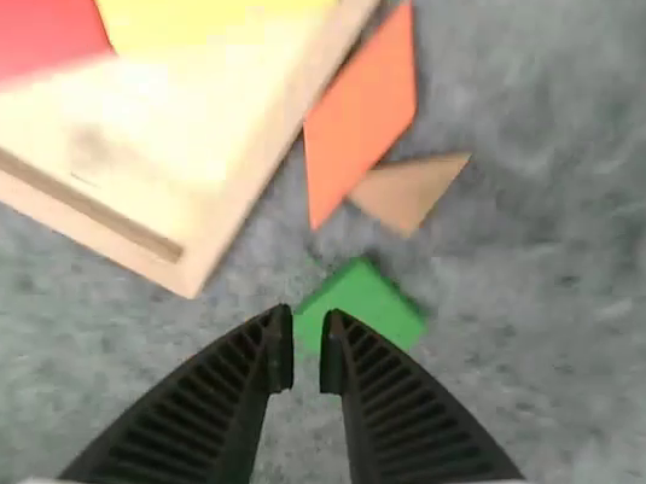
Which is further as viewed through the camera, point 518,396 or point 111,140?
point 518,396

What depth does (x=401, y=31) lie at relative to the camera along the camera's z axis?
16.6cm

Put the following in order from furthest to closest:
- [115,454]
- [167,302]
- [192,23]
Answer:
[167,302] → [192,23] → [115,454]

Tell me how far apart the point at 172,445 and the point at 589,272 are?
0.557 feet

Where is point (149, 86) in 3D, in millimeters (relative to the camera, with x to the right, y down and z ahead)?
(-54, -49, 170)

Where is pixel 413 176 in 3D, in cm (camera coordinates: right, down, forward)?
(3.0, -2.2, 18.1)

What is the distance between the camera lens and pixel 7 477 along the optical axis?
21.5 cm

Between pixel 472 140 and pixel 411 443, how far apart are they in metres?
0.12

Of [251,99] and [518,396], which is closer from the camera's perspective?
[251,99]

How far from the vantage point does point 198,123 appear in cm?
17.3

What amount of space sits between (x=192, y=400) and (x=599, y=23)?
0.17m

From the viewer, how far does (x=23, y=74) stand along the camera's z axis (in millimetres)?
165

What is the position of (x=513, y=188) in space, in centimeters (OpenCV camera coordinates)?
(6.6, -1.8, 19.1)

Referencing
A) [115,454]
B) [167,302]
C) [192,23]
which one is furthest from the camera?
[167,302]

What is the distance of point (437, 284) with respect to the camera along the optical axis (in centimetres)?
20.1

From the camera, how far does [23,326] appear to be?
0.20m

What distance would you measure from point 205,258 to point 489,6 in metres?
0.12

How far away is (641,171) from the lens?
0.625ft

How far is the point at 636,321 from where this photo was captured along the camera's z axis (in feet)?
0.69

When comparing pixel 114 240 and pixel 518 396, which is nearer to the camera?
pixel 114 240

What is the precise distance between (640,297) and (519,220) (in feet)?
0.19

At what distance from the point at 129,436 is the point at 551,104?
0.16 meters

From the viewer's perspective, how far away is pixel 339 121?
0.17 meters
